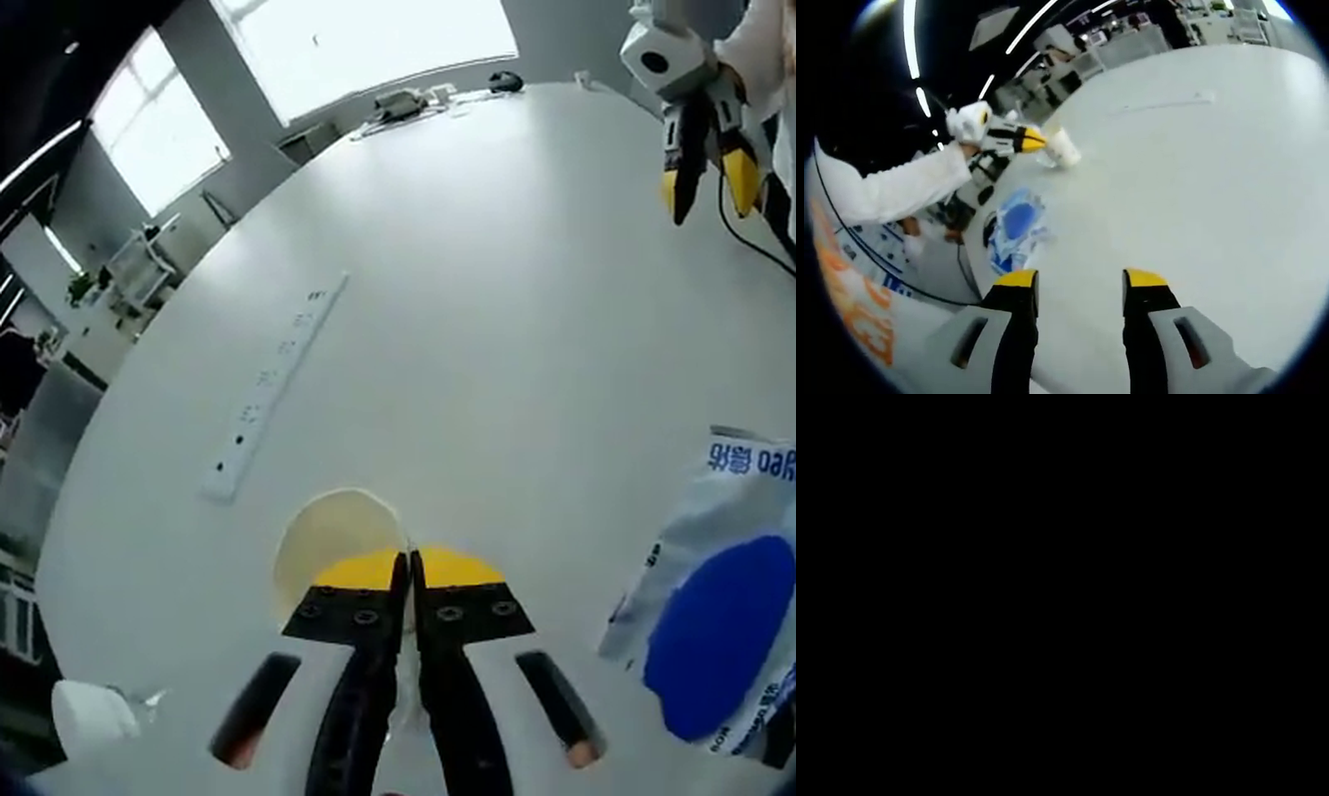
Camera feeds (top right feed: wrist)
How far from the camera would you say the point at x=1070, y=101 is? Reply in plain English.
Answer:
The distance between the camera and the point at x=1070, y=101 comes out to 0.804 meters.
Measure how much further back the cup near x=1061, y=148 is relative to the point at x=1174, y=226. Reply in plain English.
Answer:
Taking the point at x=1174, y=226 as the reference, the cup near x=1061, y=148 is farther away by 0.182 meters.
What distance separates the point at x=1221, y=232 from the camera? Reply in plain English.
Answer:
From the viewpoint of this photo, the point at x=1221, y=232 is 0.131 meters away.
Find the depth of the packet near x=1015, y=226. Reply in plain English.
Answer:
Measured from the camera, the packet near x=1015, y=226 is 0.319 meters away.
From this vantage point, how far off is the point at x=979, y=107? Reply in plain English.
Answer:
The distance between the lens and the point at x=979, y=107 is 0.242 meters.
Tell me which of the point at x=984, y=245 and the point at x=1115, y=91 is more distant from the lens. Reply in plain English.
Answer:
Seen from the camera, of the point at x=984, y=245 and the point at x=1115, y=91 the further one is the point at x=1115, y=91.
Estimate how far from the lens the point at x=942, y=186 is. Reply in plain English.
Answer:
The point at x=942, y=186 sits 0.289 meters from the camera.
